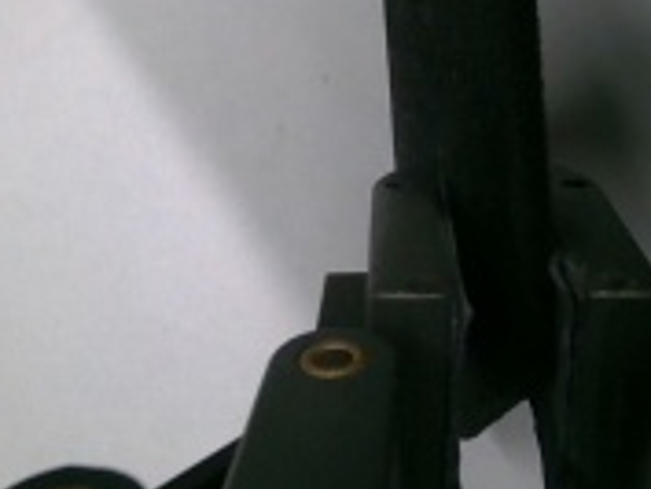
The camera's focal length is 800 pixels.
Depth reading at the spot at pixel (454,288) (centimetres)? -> about 7.5cm
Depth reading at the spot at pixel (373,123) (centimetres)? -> about 14.8cm
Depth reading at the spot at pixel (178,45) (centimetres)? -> about 16.3cm
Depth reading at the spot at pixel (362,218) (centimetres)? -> about 14.3cm
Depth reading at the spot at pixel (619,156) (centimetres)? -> about 13.4cm
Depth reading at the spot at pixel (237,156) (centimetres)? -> about 15.3cm
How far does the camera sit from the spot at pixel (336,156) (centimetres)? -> about 14.8cm
